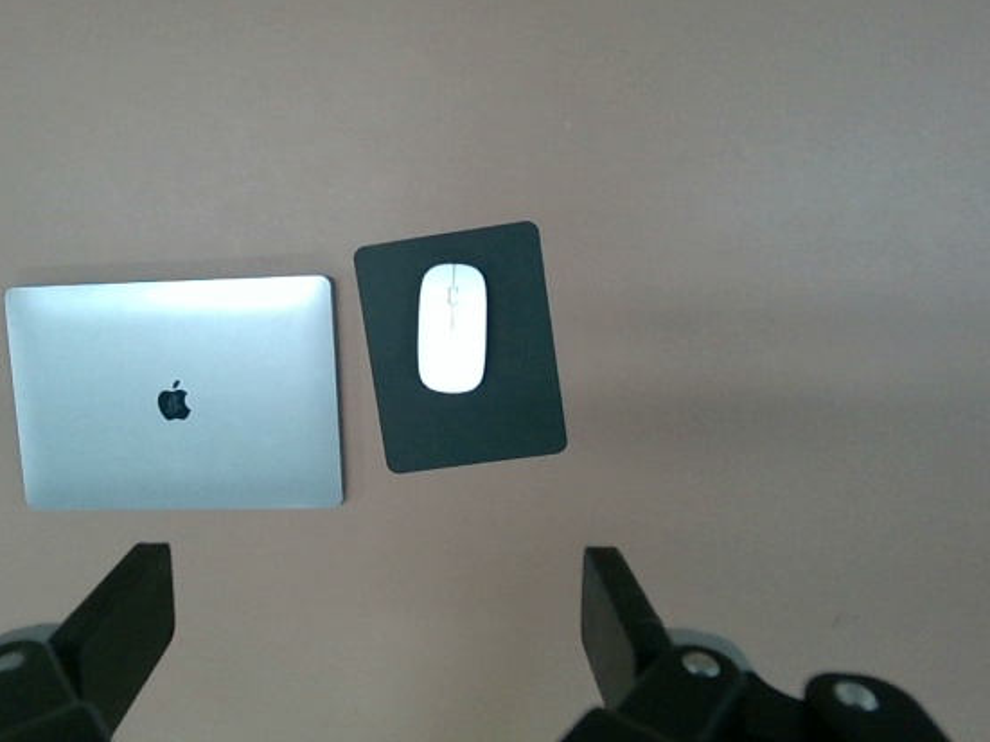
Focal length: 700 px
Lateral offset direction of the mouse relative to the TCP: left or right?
Right, judging by the image.
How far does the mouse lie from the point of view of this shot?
Roughly 597 mm from the viewpoint.
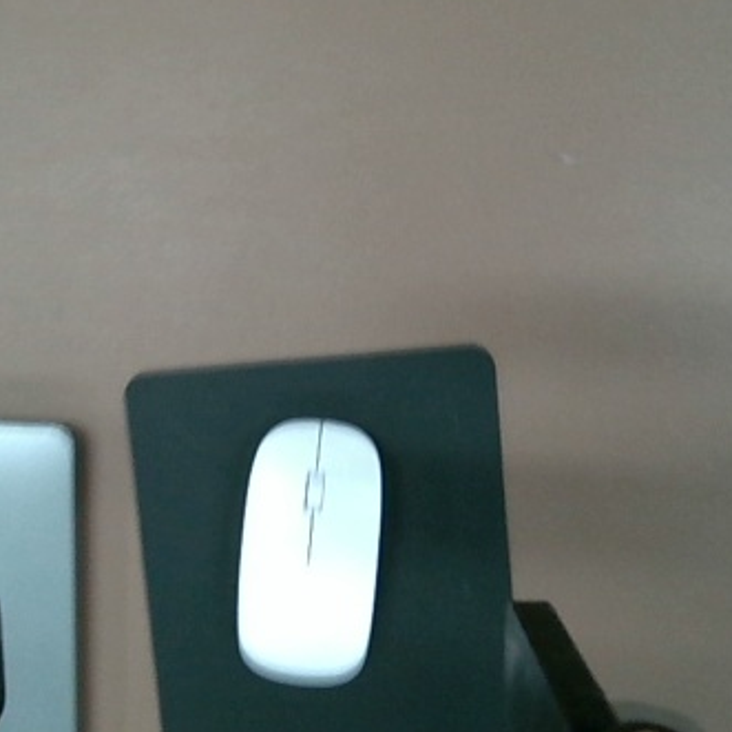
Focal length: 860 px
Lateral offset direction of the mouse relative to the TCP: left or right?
Right, judging by the image.
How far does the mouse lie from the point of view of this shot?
Roughly 359 mm from the viewpoint.
